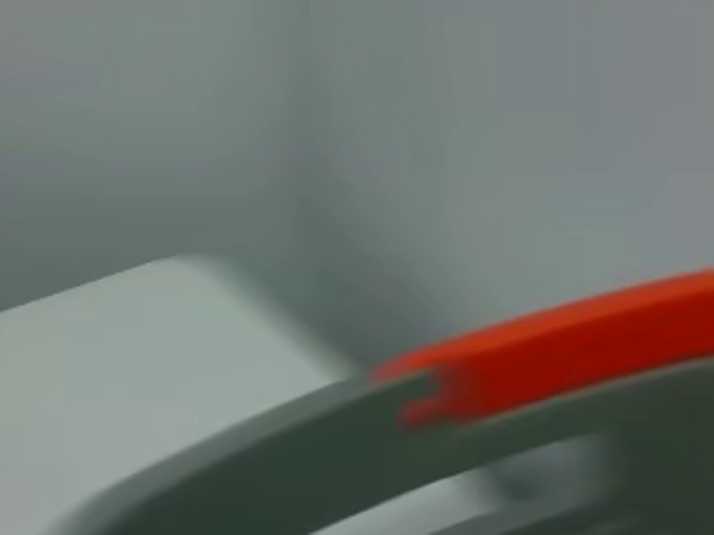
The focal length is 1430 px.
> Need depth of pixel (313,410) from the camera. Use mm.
361 millimetres.
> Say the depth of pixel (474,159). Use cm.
73.7 centimetres.
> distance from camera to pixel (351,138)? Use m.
0.845 metres.
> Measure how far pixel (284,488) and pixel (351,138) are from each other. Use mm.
501 millimetres.
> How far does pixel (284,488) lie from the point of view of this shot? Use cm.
36.1 centimetres.
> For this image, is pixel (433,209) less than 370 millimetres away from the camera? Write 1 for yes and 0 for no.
0
